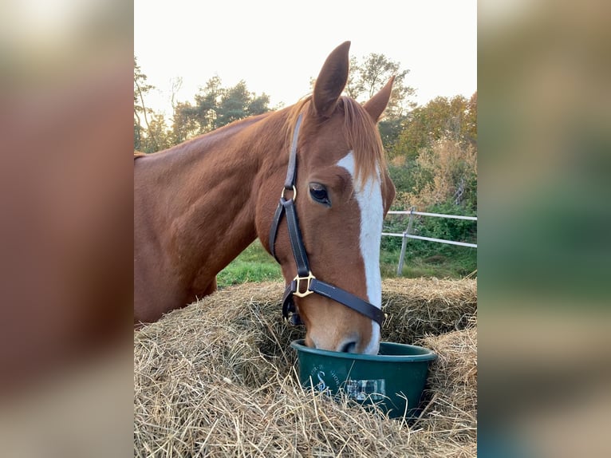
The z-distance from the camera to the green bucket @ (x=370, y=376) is 141.0 cm.
